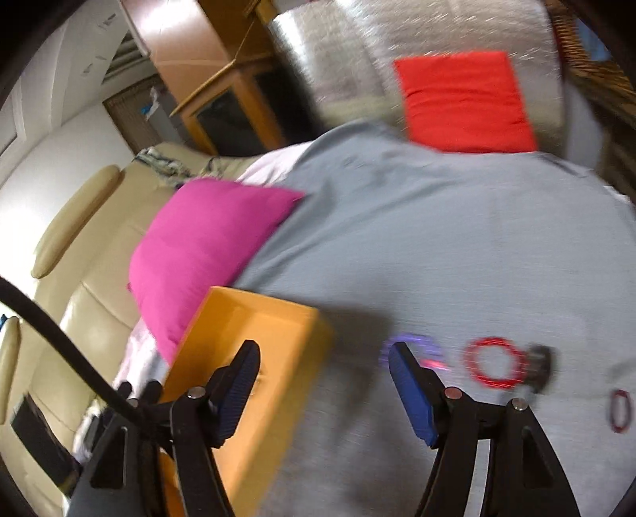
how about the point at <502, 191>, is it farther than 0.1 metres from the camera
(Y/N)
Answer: Y.
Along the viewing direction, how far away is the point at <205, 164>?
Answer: 0.828 metres, roughly.
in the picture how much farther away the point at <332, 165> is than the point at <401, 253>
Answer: That's about 0.168 metres.
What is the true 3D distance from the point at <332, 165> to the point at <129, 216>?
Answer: approx 0.657 metres
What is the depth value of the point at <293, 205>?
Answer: About 0.459 metres.
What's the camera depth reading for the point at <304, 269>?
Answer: The camera is 0.393 metres from the point at <304, 269>.
